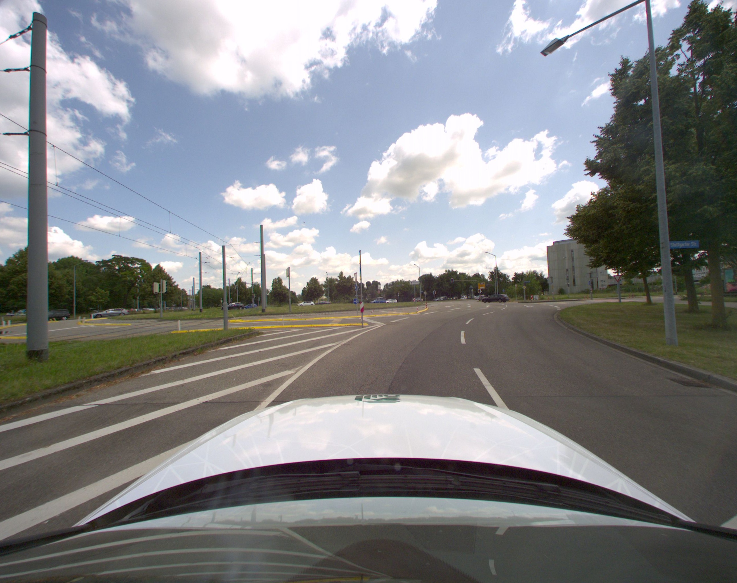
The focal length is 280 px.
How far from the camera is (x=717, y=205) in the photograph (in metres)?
8.41

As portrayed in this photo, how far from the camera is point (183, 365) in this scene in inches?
247

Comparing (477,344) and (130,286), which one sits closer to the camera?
(477,344)

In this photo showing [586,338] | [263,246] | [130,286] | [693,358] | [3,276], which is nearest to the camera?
[693,358]

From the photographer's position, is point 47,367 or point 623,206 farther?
point 623,206

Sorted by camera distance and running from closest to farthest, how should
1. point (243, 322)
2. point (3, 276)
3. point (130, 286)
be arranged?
point (243, 322) → point (3, 276) → point (130, 286)

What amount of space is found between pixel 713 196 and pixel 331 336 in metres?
14.5

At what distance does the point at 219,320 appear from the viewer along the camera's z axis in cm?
2069

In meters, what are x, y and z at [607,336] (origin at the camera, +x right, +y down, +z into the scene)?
(7.43, 1.46, 8.77)

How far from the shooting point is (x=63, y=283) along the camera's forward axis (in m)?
47.1

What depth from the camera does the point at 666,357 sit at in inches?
237

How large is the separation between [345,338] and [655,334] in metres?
10.3

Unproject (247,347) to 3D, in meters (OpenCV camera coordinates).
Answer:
(-3.92, 1.77, 8.57)

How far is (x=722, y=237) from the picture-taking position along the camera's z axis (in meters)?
11.8

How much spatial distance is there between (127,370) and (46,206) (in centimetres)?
495

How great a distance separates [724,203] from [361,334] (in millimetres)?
11976

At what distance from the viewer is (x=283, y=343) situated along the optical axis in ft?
30.1

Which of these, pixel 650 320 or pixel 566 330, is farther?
pixel 650 320

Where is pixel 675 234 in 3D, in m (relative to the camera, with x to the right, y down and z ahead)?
(14.72, -2.66, 13.45)

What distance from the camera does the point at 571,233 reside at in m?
13.5

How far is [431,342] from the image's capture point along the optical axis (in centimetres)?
895

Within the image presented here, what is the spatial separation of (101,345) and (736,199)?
20802 mm

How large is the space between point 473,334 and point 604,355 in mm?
4291
